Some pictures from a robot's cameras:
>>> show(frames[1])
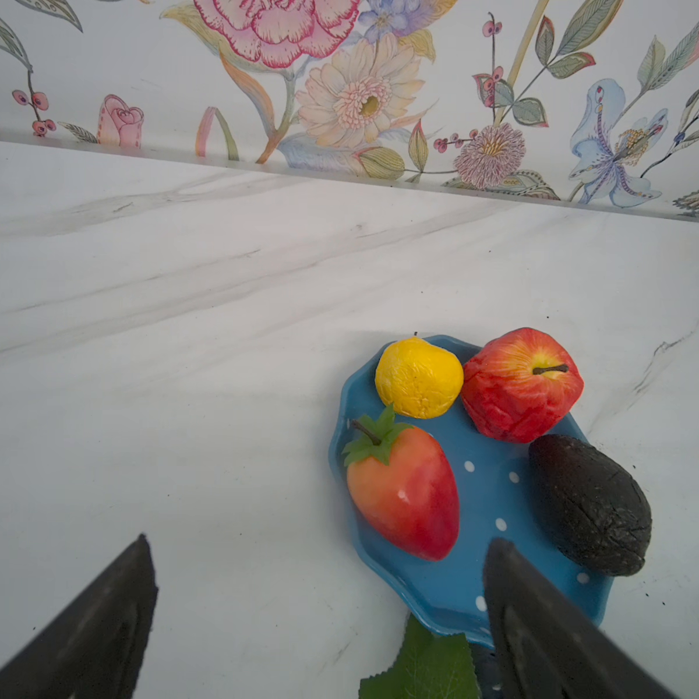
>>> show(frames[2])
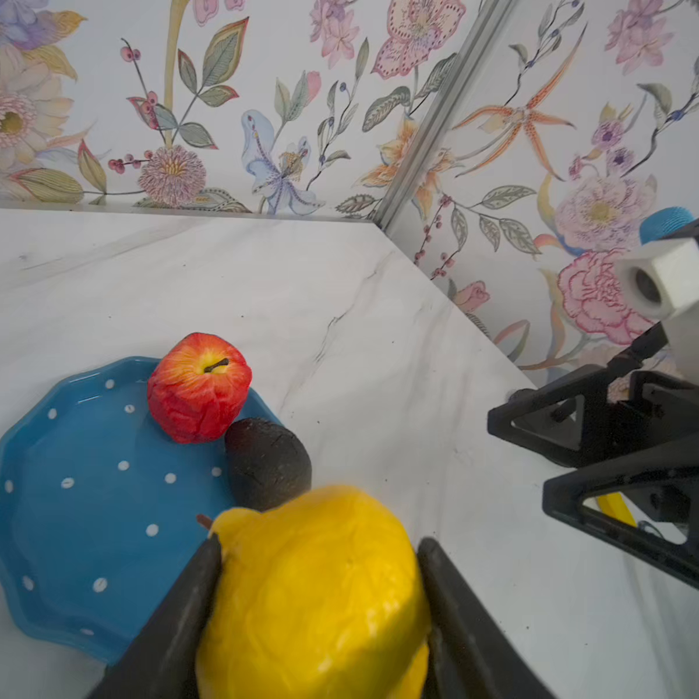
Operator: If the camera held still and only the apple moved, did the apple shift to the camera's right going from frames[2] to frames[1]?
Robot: yes
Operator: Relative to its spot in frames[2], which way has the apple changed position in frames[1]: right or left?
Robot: right
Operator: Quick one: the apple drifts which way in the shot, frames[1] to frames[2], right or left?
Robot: left
